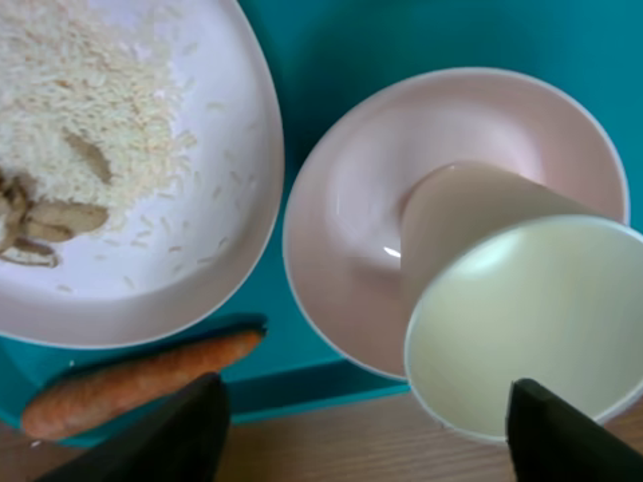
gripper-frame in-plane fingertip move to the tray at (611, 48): 9.5 centimetres right, then 6.6 centimetres up.
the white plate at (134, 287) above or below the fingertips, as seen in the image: Above.
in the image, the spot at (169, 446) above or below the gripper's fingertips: Below.
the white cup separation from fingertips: 9.7 centimetres.
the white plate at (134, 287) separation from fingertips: 15.4 centimetres.
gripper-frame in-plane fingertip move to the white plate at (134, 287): 11.0 centimetres left, then 3.6 centimetres down.
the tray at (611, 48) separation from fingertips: 16.2 centimetres.
